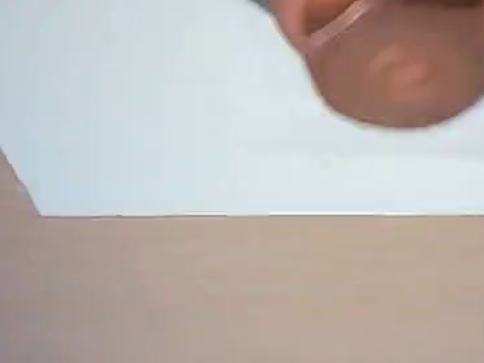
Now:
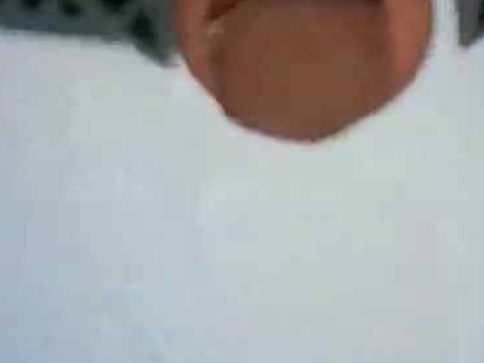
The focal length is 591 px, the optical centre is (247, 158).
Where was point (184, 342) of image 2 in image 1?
out of view
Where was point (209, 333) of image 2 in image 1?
out of view
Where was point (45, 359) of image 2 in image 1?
out of view
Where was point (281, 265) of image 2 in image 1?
out of view
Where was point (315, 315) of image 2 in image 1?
out of view
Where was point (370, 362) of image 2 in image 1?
out of view
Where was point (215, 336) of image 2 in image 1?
out of view
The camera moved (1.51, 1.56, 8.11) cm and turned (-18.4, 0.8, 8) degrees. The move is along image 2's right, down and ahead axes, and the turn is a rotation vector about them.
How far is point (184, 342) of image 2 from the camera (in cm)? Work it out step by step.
Match in image 1: out of view, so can't triangulate
Estimated depth: about 21.5 cm
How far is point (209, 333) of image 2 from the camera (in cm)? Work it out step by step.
Match in image 1: out of view, so can't triangulate
Estimated depth: about 21.8 cm
